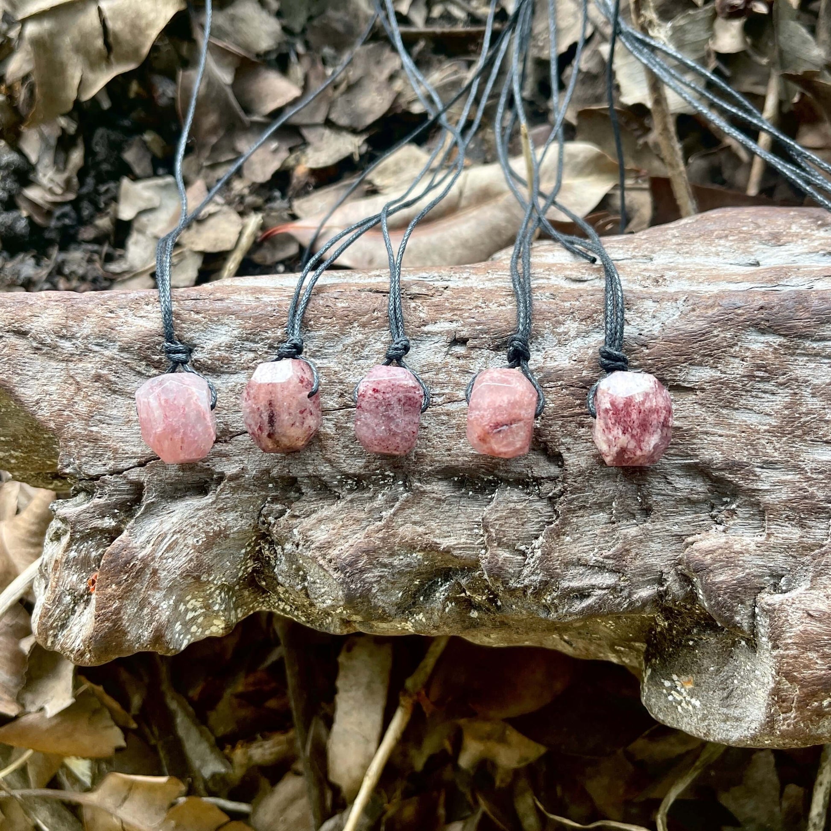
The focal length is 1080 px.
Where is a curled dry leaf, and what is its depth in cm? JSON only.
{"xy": [464, 214], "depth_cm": 27.8}
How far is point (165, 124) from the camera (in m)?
0.30
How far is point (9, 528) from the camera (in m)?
0.26
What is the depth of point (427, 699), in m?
0.26
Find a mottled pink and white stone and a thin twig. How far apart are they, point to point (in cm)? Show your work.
Mottled pink and white stone: at (632, 419), depth ≈ 20.3 cm
Thin twig: at (763, 136), depth ≈ 28.6 cm
Difference in the image plane ≈ 9.1 cm
Depth difference = 28.6 − 20.3 = 8.3 cm
Straight-line distance = √(difference in the image plane² + depth difference²) = √(9.1² + 8.3²) = 12.3 cm
